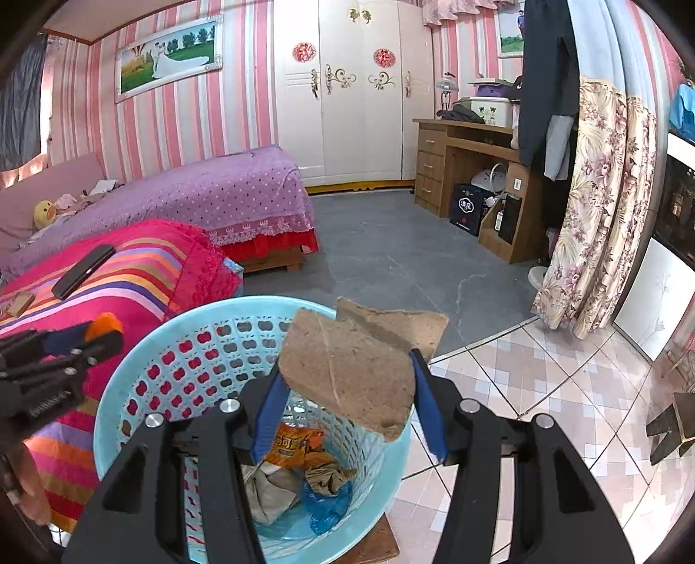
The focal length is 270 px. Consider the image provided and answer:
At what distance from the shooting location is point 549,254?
1.215m

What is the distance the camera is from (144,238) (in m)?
0.389

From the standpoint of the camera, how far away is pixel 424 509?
40.2 centimetres

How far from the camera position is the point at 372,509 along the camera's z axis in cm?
10.1

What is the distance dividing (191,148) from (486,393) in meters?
3.202

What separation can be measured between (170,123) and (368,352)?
322.9 cm

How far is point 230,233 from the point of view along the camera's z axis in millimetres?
1012

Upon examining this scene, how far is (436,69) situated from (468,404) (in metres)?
3.070

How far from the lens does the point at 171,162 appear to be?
88.79 inches

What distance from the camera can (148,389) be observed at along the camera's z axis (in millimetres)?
191

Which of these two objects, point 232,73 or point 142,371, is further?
point 232,73

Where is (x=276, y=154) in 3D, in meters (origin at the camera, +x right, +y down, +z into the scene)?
(-0.446, -0.813, 1.487)

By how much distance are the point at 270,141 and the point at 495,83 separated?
7.443ft

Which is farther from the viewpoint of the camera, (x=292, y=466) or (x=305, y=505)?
(x=292, y=466)

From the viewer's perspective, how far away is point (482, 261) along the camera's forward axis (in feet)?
4.337

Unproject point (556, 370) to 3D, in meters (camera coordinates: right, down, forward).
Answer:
(0.733, 0.302, 0.696)

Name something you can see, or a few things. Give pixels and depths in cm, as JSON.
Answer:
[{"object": "orange snack wrapper", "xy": [291, 447], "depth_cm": 28.7}, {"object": "tiled floor", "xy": [543, 391], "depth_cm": 64.1}, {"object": "blue plastic scrap", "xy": [326, 508], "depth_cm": 23.3}]
